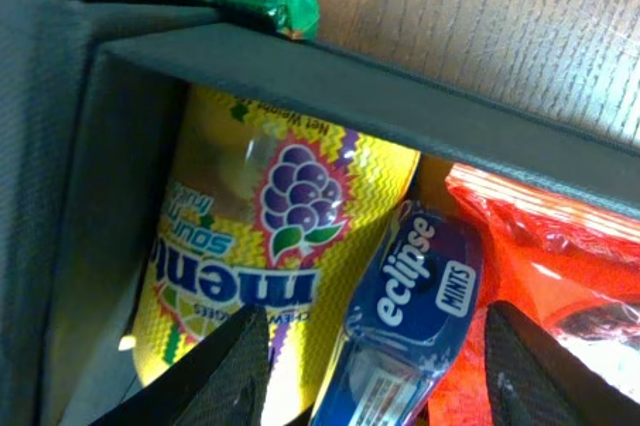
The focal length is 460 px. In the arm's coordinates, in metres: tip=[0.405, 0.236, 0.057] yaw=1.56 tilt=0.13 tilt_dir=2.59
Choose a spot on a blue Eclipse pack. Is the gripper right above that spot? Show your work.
Blue Eclipse pack: at (411, 306)
Where the gripper would land: (370, 337)
Gap right in the image ~ 0.008 m
Gap up in the image ~ 0.009 m
Image right, in the arm's axes = (cos(yaw), sin(yaw)) = (cos(1.56), sin(1.56)) = (0.011, 1.000)
Image up, in the arm's axes = (-sin(yaw), cos(yaw)) = (-1.000, 0.011)
Move = gap right * image right + gap up * image up = 0.008 * (0.011, 1.000) + 0.009 * (-1.000, 0.011) = (-0.009, 0.008) m
Goal = tip + move = (0.405, 0.236) + (-0.009, 0.008) = (0.396, 0.244) m
Distance to move = sqrt((-0.009)**2 + 0.008**2) = 0.012 m
Lined up (within 0.02 m)? 0.012 < 0.02, so yes
